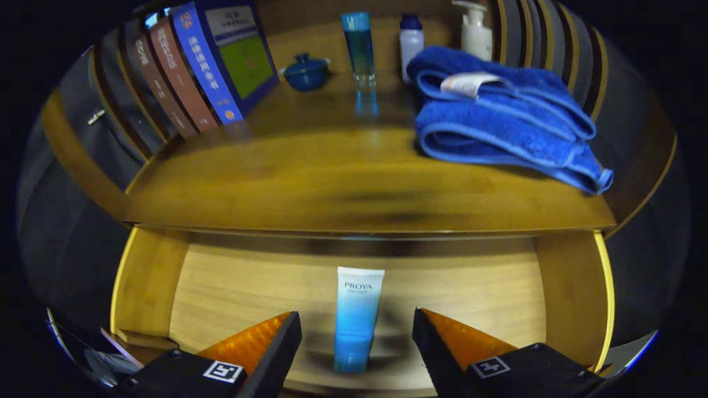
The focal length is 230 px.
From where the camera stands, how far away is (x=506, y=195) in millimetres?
150

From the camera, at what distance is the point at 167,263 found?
222mm

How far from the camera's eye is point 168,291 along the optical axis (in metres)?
0.21

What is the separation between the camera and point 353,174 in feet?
0.60

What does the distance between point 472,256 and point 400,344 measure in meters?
0.12

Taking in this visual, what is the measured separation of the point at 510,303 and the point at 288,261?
0.24m

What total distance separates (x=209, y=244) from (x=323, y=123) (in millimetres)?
228

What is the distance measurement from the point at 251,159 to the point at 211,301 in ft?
0.63

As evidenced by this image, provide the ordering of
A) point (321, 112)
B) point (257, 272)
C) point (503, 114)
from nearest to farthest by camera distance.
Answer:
point (503, 114) → point (257, 272) → point (321, 112)

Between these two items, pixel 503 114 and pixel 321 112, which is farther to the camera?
pixel 321 112

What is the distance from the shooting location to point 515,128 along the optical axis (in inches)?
5.16

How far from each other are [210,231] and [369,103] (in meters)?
0.24

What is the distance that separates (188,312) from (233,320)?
0.08 meters

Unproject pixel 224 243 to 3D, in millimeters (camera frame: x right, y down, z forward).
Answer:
(-167, 61, 261)

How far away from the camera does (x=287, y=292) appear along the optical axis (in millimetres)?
211

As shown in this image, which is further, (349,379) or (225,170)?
(225,170)

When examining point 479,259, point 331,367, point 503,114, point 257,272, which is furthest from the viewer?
point 257,272

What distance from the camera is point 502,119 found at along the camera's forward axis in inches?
5.26

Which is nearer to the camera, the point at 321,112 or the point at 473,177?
the point at 473,177

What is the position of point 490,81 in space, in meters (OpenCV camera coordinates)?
(0.104, -0.109, 0.136)

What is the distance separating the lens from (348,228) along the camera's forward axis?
14.9cm

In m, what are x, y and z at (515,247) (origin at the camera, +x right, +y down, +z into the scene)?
(0.176, 0.056, 0.205)

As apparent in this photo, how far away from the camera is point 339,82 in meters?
0.32
